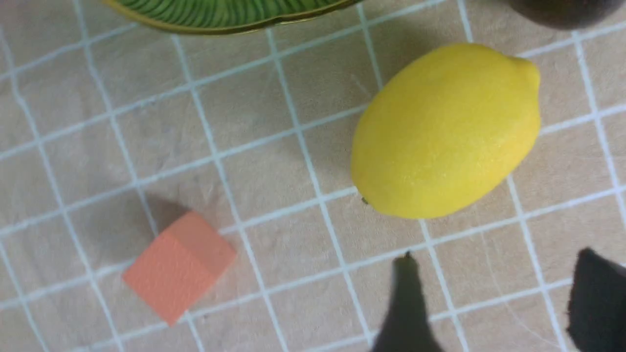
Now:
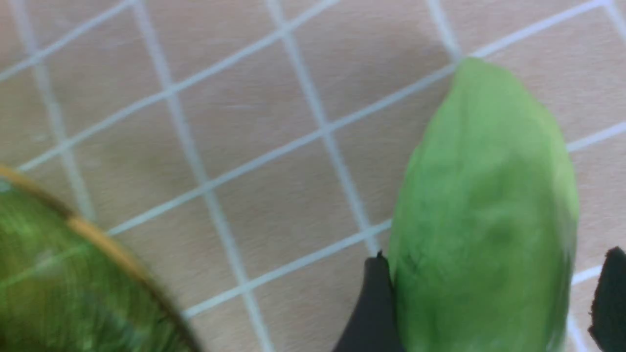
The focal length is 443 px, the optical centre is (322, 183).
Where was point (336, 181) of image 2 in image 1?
out of view
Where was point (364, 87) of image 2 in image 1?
out of view
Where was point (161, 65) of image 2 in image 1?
out of view
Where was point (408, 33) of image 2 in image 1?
out of view
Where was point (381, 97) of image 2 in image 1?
out of view
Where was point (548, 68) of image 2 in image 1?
out of view
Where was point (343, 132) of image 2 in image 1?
out of view
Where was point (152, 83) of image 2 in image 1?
out of view
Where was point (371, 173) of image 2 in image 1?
out of view
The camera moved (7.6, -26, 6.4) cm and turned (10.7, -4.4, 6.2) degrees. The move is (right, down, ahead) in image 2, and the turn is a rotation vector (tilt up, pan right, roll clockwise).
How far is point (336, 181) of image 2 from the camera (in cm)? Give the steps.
Match in image 1: out of view, so can't triangulate
Depth by eye ~ 15.4 cm
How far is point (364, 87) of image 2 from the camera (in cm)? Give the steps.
Match in image 1: out of view, so can't triangulate
Depth by eye ~ 15.3 cm
